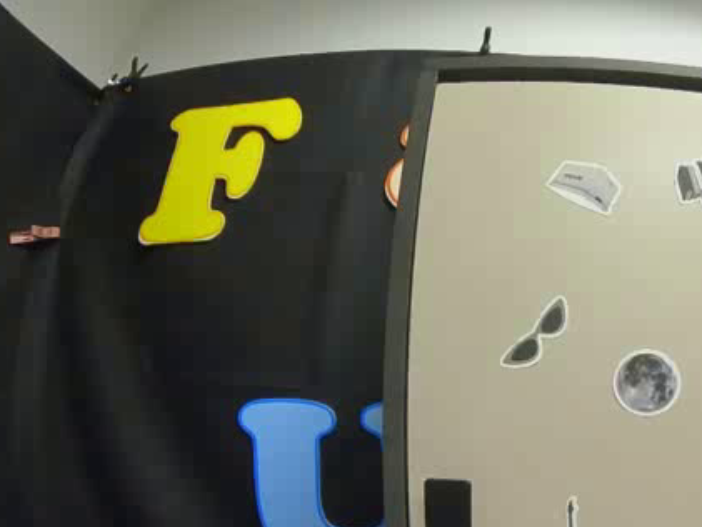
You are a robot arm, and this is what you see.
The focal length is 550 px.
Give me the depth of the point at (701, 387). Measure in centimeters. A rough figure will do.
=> The distance between the lens and the point at (701, 387) is 27 cm.
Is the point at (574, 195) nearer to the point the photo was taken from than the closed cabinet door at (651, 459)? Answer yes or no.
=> No.
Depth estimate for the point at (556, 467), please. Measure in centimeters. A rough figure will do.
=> The estimated depth of the point at (556, 467) from the camera is 29 cm.
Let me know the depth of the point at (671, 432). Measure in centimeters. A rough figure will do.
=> The camera is separated from the point at (671, 432) by 27 cm.
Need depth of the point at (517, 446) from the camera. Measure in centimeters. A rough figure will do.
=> From where the picture was taken, the point at (517, 446) is about 30 cm away.
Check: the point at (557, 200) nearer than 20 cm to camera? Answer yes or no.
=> No.
